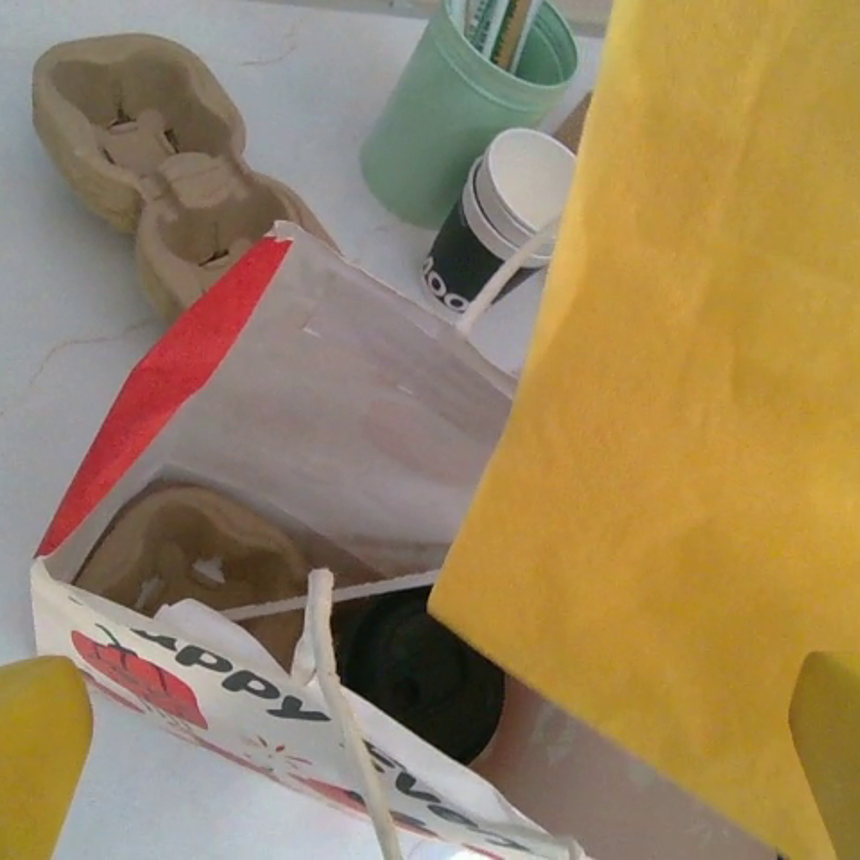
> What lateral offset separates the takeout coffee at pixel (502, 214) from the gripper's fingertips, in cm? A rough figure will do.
4 cm to the right or so.
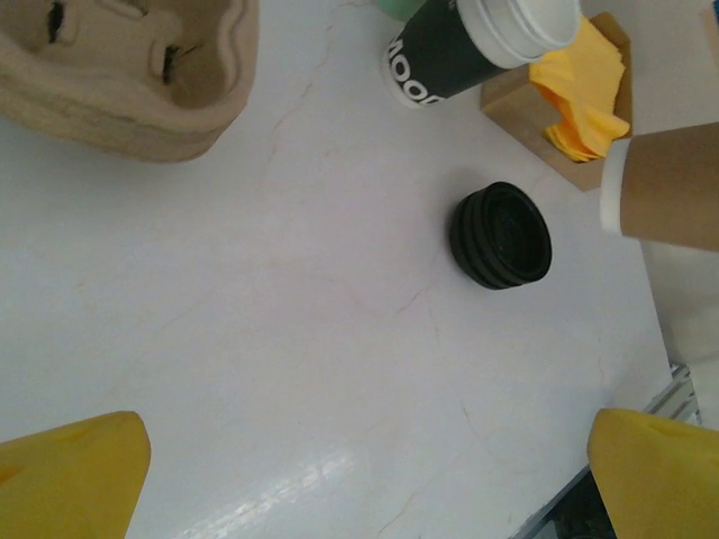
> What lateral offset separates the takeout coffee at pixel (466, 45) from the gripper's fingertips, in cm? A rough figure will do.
7 cm to the right or so.
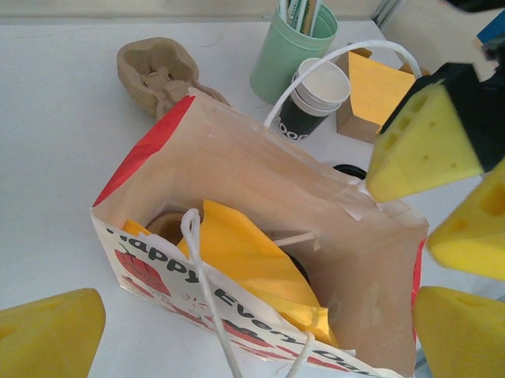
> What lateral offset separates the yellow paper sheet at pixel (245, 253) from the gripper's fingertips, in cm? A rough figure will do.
1 cm to the left or so.
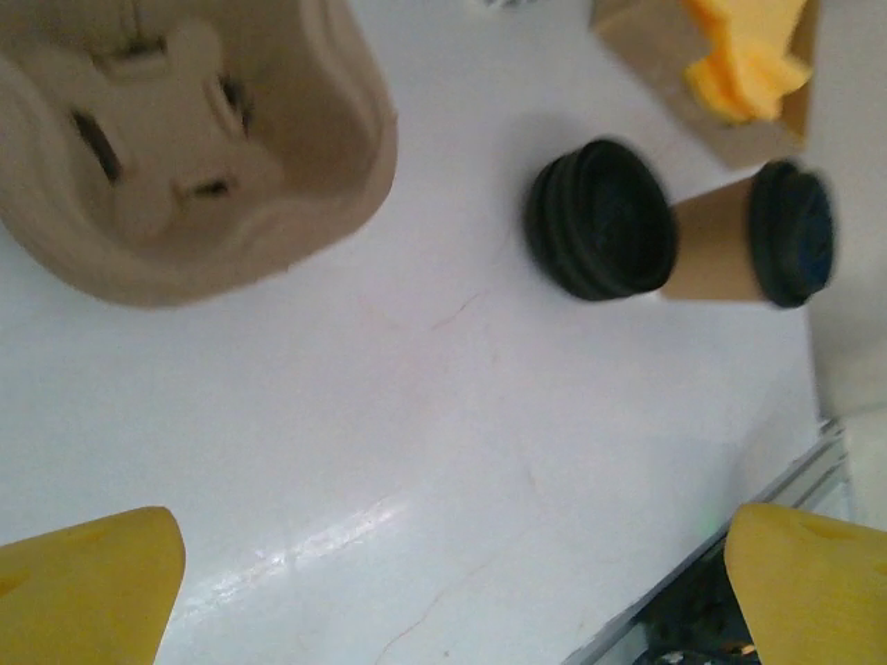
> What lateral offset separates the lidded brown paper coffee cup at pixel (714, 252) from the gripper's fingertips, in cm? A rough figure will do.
16 cm to the right or so.
